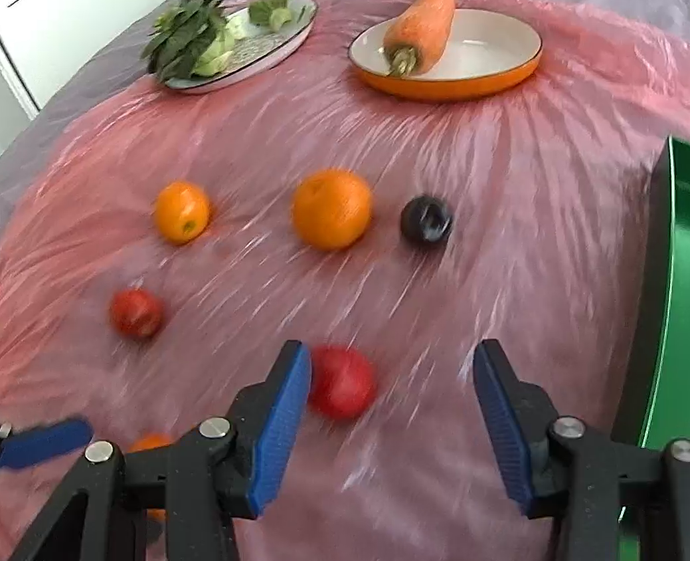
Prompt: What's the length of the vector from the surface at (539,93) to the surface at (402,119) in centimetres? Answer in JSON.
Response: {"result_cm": 10.5}

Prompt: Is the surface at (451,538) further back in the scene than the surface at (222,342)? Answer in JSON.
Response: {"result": false}

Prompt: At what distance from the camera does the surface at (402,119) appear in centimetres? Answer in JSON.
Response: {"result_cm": 27.2}

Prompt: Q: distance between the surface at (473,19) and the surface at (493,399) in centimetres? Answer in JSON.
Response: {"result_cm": 37.7}

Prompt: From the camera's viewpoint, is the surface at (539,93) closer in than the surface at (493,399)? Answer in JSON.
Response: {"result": false}

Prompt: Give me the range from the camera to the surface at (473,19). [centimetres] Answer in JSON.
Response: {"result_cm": 32.7}

